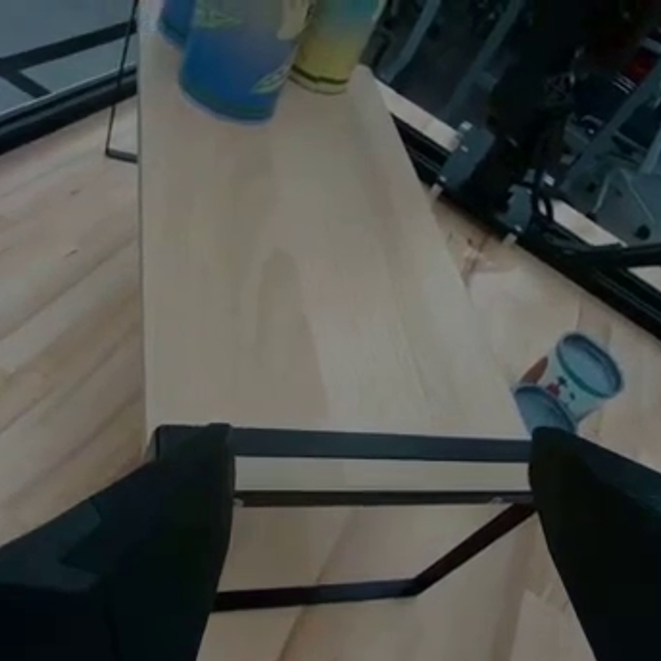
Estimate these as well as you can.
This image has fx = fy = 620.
Straight-line range from the fingertips to the blue can at pixel (244, 31): 0.324 m.
